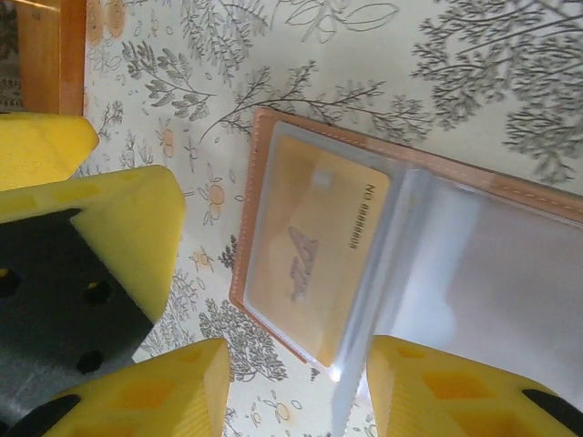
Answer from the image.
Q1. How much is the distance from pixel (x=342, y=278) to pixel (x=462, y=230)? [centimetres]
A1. 5.3cm

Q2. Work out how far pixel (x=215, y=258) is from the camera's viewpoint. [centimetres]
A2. 20.9cm

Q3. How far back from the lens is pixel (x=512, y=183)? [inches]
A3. 4.0in

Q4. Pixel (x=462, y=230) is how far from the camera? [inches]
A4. 4.5in

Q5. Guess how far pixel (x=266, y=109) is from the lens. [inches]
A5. 6.4in

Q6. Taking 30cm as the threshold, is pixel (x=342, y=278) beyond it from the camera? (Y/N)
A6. N

